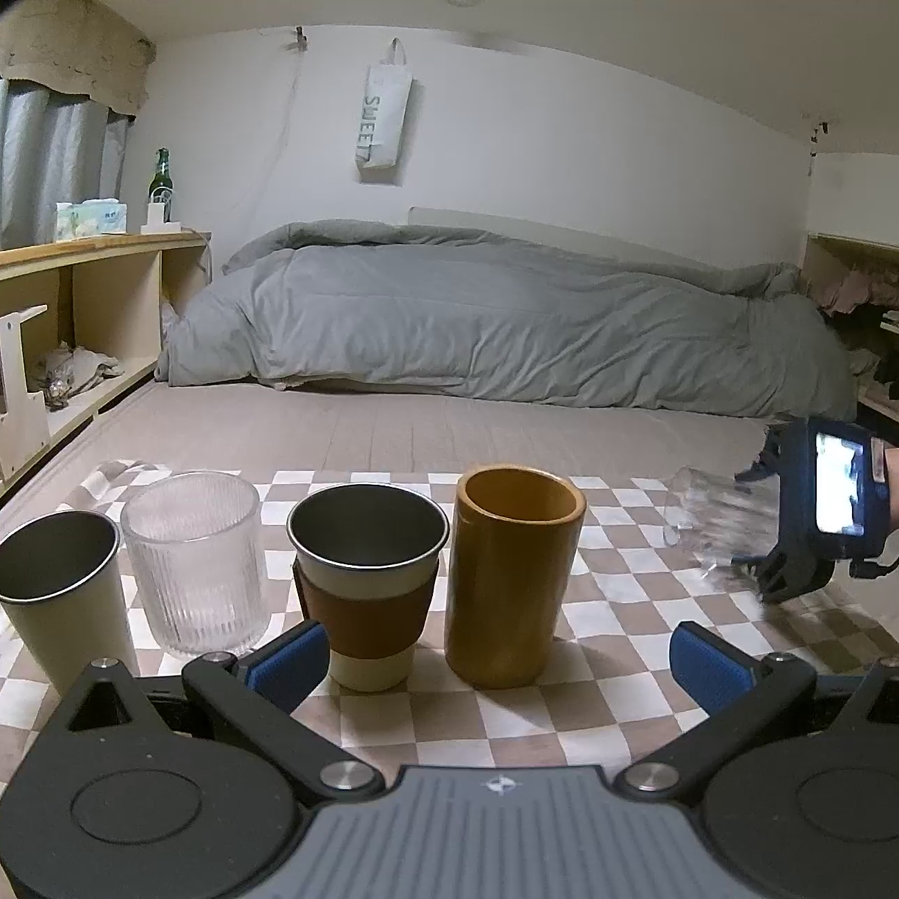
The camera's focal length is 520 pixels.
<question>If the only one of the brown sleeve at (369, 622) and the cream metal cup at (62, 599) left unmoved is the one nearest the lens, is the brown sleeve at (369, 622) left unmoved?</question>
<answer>no</answer>
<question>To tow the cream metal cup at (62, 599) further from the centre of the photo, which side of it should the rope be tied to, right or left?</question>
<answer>left</answer>
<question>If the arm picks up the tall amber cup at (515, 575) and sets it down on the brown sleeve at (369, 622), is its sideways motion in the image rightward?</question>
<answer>no</answer>
